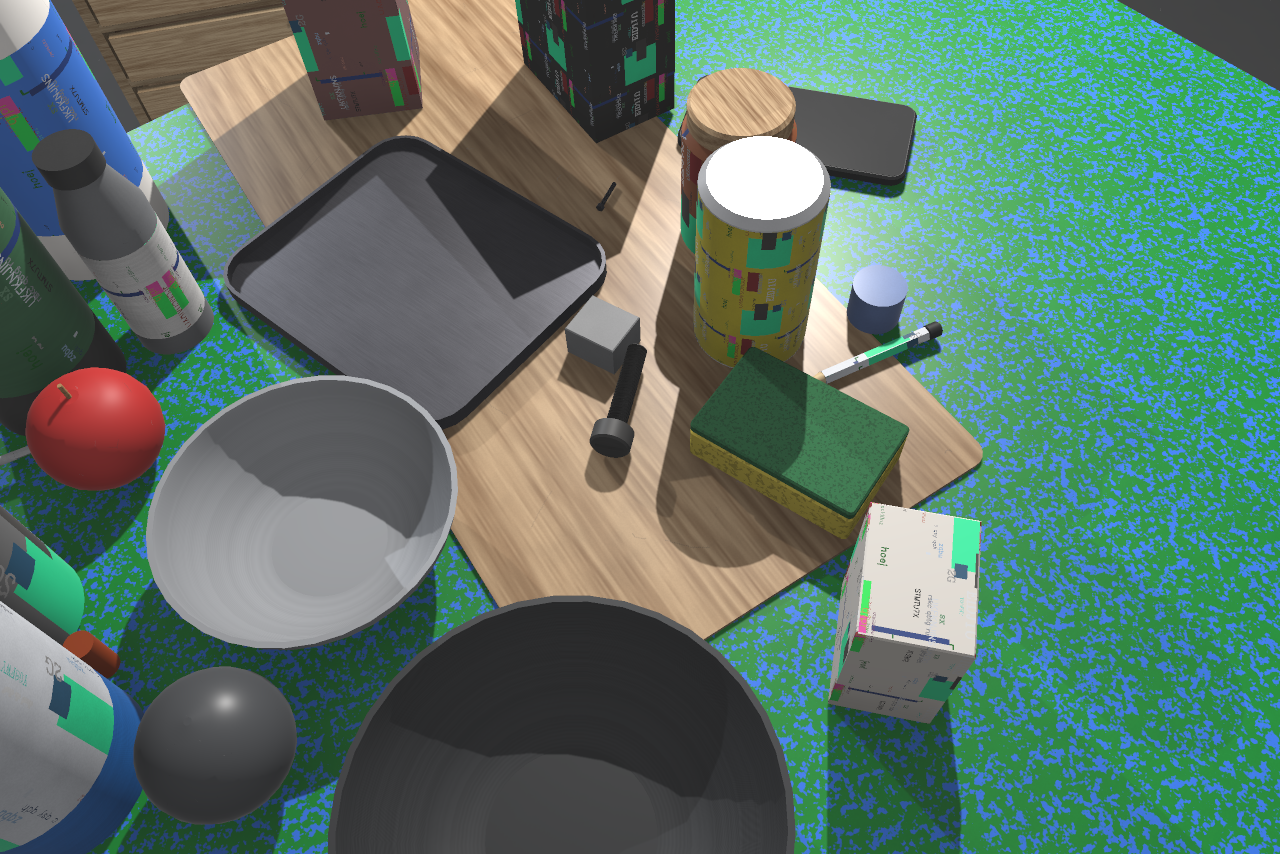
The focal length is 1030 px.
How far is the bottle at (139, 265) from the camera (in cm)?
56.7
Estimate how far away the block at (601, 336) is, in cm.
60.1
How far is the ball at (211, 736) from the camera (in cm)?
43.9
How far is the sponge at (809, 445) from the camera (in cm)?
53.7
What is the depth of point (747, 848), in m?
0.431
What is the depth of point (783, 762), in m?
0.423
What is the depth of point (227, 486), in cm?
54.0
